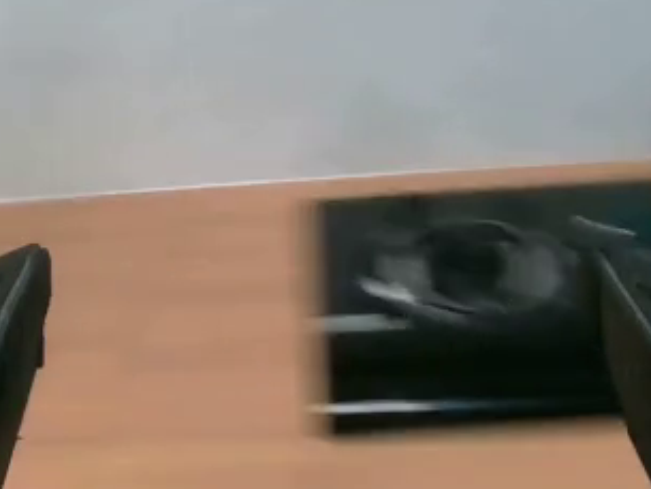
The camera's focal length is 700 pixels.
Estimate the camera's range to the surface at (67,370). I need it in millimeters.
555 mm, roughly.

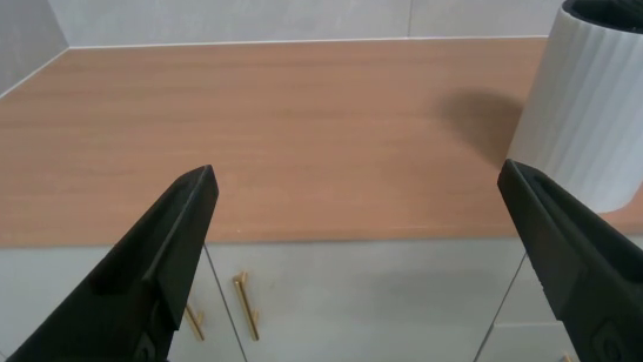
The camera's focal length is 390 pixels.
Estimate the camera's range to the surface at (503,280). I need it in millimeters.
471 mm, roughly.

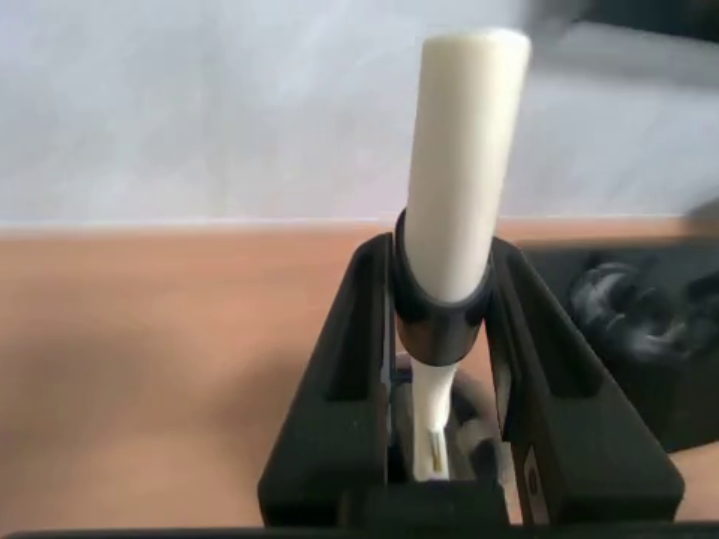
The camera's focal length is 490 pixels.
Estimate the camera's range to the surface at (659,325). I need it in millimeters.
764 mm, roughly.

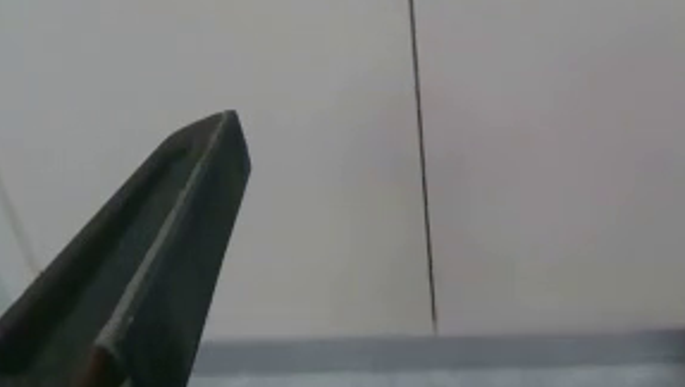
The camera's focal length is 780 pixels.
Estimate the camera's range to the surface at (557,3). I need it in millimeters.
589 mm, roughly.

